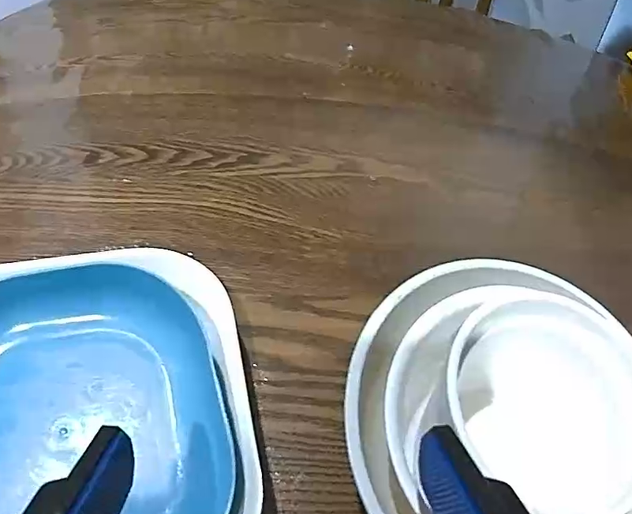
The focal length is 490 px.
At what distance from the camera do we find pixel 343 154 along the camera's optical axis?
12.66 inches

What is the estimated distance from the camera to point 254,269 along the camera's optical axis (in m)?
0.244

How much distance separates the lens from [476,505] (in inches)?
3.17

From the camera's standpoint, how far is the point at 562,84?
0.503m

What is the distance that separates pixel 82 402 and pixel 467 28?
0.607m

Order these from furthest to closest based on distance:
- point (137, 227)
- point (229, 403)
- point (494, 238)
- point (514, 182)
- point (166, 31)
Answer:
point (166, 31) > point (514, 182) > point (494, 238) > point (137, 227) > point (229, 403)

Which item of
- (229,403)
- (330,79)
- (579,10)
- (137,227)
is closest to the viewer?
(229,403)

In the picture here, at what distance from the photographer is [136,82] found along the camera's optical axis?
360 millimetres

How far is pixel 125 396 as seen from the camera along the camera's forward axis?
0.173 m

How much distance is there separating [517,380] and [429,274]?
0.182 ft

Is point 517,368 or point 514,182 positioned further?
point 514,182

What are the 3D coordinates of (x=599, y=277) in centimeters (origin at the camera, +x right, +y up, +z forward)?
(19.0, -0.9, 28.4)

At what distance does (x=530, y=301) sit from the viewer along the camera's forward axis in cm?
16.9

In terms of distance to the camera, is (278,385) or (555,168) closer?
(278,385)

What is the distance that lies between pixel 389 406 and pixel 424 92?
1.091ft

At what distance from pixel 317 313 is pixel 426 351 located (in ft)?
0.267

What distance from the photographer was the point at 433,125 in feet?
1.209

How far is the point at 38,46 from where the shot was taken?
1.328ft

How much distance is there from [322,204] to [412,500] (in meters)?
0.191

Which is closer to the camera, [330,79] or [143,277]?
[143,277]

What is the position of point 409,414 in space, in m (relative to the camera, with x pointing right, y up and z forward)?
(0.030, -0.049, 0.145)

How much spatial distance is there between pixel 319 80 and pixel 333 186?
0.143 meters

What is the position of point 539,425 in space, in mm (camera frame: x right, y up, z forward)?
(90, -64, 169)
